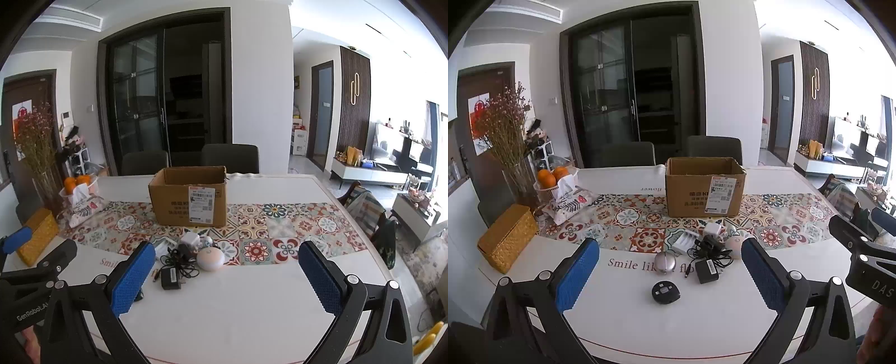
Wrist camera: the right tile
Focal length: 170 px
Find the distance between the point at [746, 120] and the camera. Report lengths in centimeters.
151.1 centimeters
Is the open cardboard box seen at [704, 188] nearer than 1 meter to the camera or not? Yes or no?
yes
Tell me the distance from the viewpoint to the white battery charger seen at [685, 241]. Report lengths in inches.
18.0 inches
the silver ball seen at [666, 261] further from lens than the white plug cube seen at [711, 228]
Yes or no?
no
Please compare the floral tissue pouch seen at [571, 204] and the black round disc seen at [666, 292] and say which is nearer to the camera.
the black round disc
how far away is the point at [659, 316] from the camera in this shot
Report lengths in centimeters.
28.6 centimeters
